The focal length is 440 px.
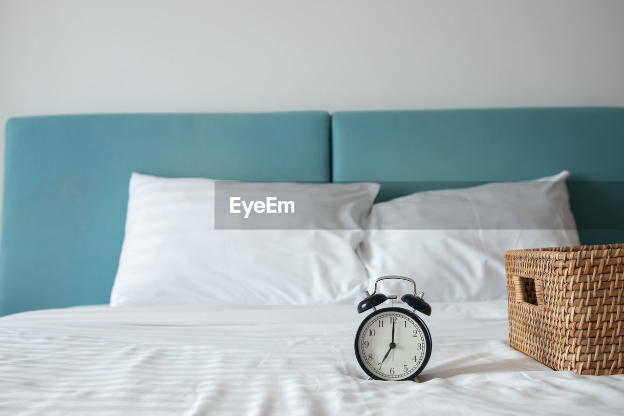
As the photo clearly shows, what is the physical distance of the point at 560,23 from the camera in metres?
1.92

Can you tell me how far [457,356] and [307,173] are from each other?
1.06 meters

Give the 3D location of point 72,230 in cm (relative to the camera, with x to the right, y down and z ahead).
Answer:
(-91, 8, 169)

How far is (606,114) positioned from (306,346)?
1.59 m

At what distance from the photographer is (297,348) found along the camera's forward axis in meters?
0.87

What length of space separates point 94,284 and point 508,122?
1700 millimetres

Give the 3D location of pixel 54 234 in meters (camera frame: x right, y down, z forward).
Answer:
(-0.98, 0.10, 1.69)

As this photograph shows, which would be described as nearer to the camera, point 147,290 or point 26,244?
point 147,290

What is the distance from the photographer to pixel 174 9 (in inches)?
75.4

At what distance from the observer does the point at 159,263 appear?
53.9 inches

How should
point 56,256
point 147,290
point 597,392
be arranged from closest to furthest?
point 597,392
point 147,290
point 56,256

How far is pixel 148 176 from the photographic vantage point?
163 cm

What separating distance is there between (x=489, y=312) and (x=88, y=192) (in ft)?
4.82

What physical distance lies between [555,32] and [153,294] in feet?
6.34

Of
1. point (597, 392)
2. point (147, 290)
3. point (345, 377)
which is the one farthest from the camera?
point (147, 290)

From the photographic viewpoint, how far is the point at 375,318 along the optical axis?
28.4 inches

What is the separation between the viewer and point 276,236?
4.61ft

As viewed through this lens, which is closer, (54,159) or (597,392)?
(597,392)

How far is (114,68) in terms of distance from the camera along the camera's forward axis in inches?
75.1

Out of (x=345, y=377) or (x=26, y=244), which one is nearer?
(x=345, y=377)

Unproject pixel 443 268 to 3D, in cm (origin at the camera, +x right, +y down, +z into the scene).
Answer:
(40, 18, 135)

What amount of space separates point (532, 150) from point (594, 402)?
1.36m

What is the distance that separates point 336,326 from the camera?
104cm
